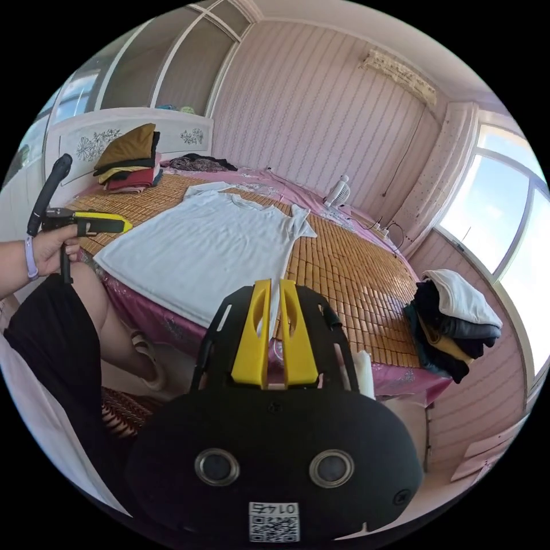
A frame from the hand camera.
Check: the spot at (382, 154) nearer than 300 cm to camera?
Yes.
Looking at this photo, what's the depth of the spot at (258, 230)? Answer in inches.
Its depth is about 28.8 in.
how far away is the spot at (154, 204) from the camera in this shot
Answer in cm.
The camera is 65.3 cm from the spot at (154, 204).
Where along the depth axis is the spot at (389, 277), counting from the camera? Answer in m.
About 0.838 m from the camera.
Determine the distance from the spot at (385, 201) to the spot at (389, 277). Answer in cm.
I get 183.2 cm.
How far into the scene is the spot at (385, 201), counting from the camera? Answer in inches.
Maybe 75.0 in.
